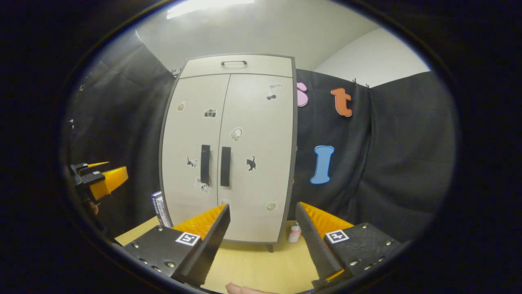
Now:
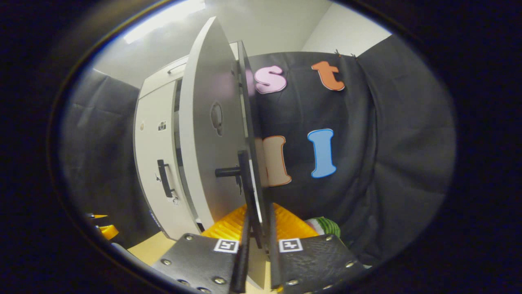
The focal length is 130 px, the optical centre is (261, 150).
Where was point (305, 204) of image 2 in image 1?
hidden
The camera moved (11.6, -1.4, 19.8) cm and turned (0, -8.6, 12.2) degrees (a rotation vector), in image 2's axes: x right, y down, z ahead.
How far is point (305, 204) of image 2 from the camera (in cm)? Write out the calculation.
In image 1: hidden, so can't triangulate
Depth by eye ~ 72.0 cm
